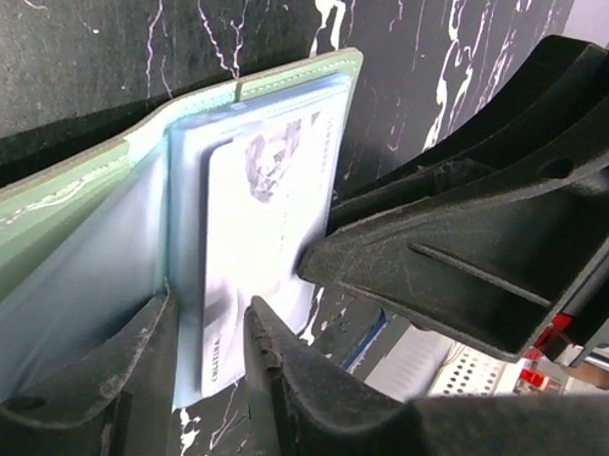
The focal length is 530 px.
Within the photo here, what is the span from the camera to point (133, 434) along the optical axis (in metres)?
0.070

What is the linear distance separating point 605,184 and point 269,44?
0.347ft

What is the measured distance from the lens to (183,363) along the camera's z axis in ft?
0.505

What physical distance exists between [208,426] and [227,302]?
0.081m

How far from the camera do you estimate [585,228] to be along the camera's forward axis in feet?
0.571

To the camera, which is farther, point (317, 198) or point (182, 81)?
point (317, 198)

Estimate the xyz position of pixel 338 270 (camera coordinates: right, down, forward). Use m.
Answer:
(0.010, 0.014, 0.174)

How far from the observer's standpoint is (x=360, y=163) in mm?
243

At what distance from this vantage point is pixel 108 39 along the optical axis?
0.098m

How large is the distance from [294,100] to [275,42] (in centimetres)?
1.8

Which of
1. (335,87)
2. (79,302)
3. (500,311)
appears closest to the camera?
(79,302)

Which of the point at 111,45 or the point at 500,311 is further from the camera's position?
the point at 500,311

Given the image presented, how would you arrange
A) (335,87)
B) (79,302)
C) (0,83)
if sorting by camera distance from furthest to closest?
(335,87) → (79,302) → (0,83)

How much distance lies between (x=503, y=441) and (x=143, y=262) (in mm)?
107

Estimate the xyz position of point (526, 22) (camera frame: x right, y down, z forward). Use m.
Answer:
(0.166, -0.156, 0.435)

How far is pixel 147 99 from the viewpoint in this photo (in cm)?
11.3

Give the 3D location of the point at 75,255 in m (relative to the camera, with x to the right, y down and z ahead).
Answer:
(-0.049, 0.006, 0.107)

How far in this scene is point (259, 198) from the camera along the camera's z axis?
14.6 centimetres

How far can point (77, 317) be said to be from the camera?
11.5cm

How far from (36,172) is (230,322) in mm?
81

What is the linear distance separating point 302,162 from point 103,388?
97 millimetres

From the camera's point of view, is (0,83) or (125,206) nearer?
(0,83)

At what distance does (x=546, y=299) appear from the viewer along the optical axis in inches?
7.09
